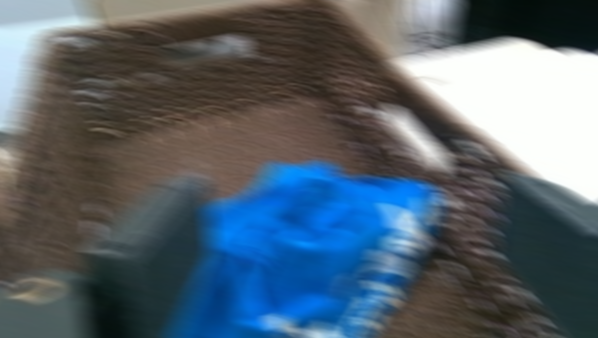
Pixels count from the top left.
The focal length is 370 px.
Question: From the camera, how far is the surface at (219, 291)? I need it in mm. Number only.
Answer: 221

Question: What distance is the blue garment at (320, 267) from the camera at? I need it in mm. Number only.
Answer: 198

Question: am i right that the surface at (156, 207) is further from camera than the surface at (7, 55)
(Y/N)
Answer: N

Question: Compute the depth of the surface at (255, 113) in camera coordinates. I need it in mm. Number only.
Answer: 428

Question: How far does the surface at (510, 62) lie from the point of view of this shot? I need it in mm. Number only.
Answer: 535

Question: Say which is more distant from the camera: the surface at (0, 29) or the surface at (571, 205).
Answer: surface at (0, 29)

